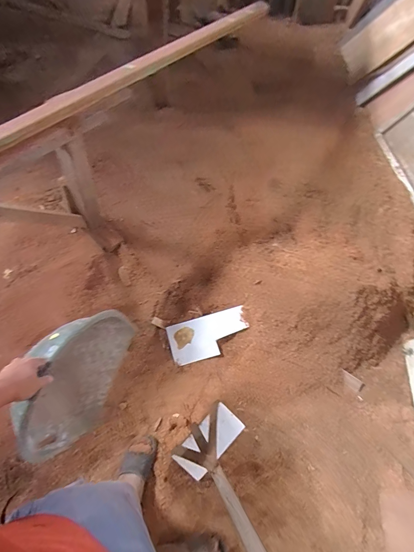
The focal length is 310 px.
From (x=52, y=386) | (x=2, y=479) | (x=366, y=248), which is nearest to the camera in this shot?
(x=52, y=386)

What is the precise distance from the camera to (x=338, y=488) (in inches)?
48.88

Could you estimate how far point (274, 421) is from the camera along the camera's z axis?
4.400ft

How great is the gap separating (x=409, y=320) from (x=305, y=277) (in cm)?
58.5

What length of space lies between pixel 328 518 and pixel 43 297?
151.5 centimetres

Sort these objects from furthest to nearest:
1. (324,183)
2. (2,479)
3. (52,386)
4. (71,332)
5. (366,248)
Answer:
1. (324,183)
2. (366,248)
3. (2,479)
4. (52,386)
5. (71,332)

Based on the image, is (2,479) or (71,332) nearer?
(71,332)

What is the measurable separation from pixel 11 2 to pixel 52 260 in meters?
1.737

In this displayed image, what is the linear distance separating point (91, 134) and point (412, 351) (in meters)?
2.068

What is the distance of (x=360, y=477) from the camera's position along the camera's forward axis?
1.255 metres

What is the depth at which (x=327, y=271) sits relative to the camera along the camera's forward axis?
1.428 m

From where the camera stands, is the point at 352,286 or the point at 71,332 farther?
the point at 352,286

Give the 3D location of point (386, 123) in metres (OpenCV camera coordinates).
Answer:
(1.063, -0.905, 1.846)

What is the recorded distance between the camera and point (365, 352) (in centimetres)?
142.3

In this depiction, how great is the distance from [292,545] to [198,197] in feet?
5.433

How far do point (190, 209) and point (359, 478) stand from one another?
1.500 m

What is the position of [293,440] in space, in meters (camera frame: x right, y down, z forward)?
(0.362, 0.689, 1.313)

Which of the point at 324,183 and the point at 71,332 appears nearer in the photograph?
the point at 71,332

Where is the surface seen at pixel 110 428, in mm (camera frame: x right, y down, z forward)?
(-400, 631, 1299)

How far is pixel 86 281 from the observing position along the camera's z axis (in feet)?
5.044

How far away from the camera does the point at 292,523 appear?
1192mm

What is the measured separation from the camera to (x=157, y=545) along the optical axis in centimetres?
111.4

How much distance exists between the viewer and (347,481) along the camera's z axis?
4.105 feet
